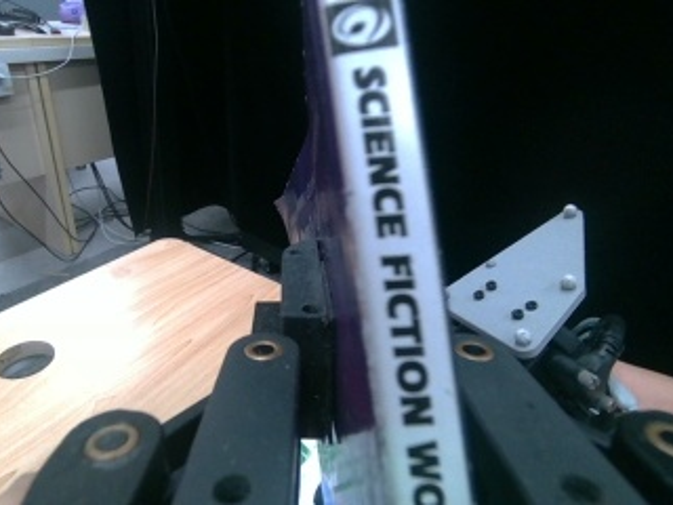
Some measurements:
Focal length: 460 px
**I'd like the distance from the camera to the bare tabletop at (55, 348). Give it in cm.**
approx. 40.5 cm

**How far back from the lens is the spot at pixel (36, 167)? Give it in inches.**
approx. 54.7 in

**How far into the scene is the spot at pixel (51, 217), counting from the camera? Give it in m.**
approx. 1.522 m

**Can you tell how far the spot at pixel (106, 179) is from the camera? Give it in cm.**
approx. 181.9 cm

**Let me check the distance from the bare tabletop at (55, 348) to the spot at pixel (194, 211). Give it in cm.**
approx. 125.4 cm

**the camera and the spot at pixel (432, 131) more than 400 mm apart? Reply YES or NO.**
YES

